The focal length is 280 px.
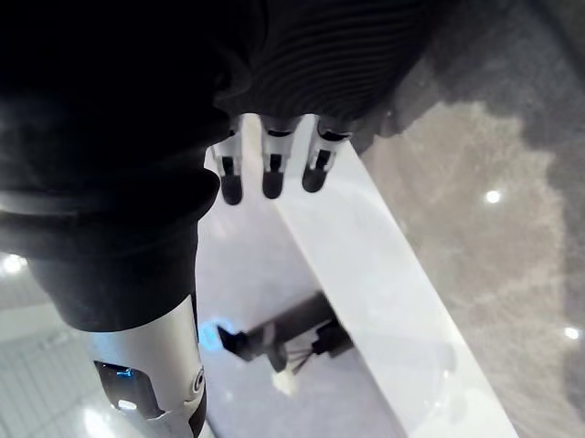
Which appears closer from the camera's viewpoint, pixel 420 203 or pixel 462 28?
pixel 462 28

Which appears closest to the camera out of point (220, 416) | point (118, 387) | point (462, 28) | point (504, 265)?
point (118, 387)

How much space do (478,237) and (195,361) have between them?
146 millimetres

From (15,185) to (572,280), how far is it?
0.187 m

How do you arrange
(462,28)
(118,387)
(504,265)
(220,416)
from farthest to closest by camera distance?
(220,416) → (504,265) → (462,28) → (118,387)

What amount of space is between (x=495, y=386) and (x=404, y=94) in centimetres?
18.5

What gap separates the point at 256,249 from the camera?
0.552m

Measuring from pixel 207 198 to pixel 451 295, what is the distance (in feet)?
0.518

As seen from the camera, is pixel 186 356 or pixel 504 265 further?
pixel 504 265

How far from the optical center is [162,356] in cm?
7.7

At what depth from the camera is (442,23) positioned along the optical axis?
9.6cm

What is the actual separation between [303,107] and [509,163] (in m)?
0.093

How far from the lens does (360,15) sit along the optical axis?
0.243 feet

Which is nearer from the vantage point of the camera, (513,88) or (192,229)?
(192,229)

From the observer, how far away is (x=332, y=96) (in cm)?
10.6

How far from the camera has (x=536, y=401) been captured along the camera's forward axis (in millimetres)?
148

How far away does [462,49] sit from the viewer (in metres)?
0.105

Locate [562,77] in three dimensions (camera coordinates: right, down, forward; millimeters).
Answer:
(96, -53, 92)

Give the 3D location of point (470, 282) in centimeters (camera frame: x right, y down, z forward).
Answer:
(10.3, 2.9, 15.2)

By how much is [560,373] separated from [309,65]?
0.186 meters

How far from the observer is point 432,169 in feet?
0.466

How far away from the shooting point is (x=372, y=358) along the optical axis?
433 millimetres

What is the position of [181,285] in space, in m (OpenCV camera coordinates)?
(-0.029, 0.015, 0.076)
